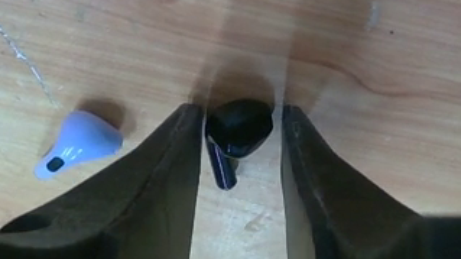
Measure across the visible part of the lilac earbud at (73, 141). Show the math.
Actual size ≈ 1.2 cm
Edge pixels: (65, 118), (81, 162)
Apparent size = √((81 - 65)² + (162 - 118)²) = 47 px
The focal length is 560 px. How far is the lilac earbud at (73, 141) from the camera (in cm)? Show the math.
Distance = focal length × actual size / apparent size = 560 × 1.2 / 47 = 14.3 cm
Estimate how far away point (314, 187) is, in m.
0.091
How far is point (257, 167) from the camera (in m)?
0.162
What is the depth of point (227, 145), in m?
0.146
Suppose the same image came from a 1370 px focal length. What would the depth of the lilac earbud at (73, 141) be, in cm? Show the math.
Distance = focal length × actual size / apparent size = 1370 × 1.2 / 47 = 35.0 cm
